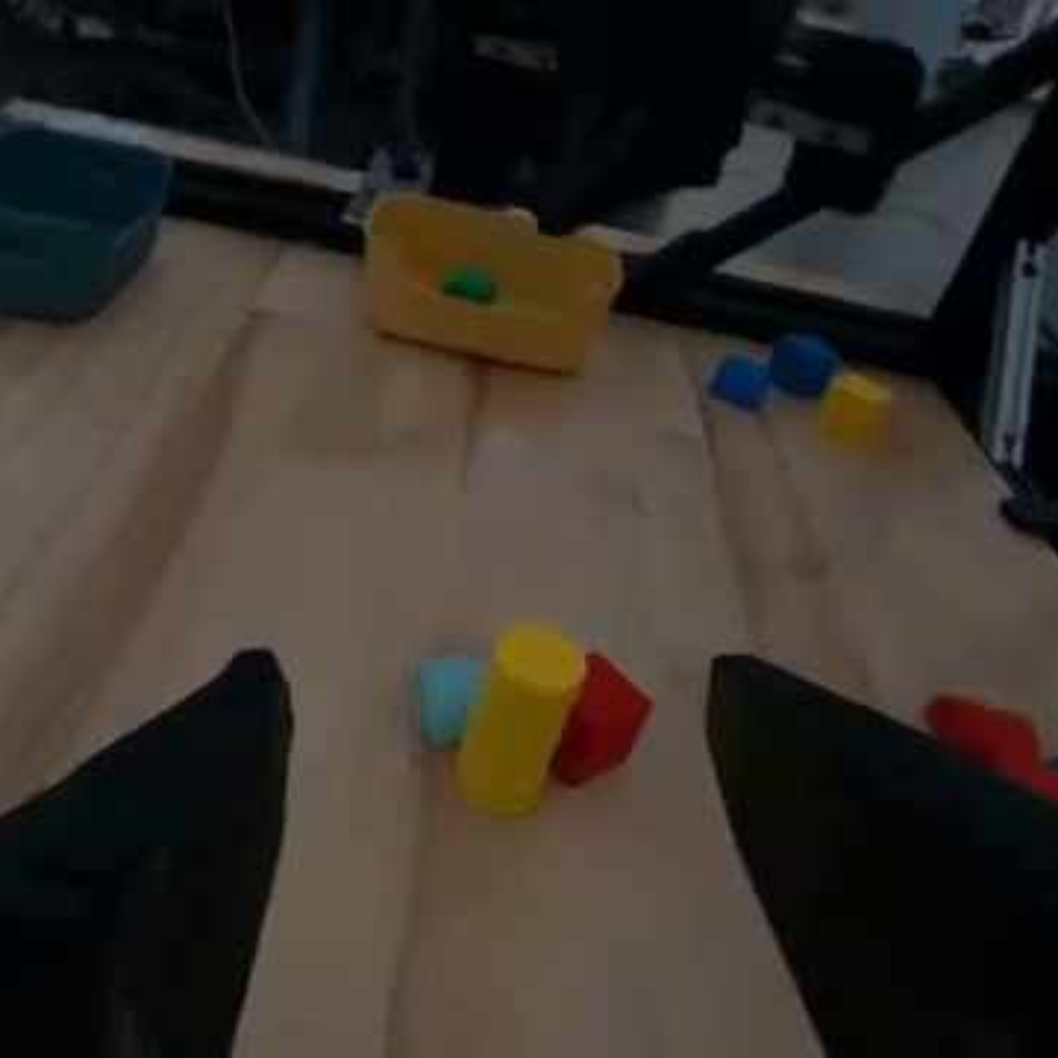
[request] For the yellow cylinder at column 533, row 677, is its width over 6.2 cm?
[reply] Nope
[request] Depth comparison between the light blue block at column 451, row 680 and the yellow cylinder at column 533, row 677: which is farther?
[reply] The light blue block
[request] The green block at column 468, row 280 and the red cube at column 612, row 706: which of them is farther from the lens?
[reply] The green block
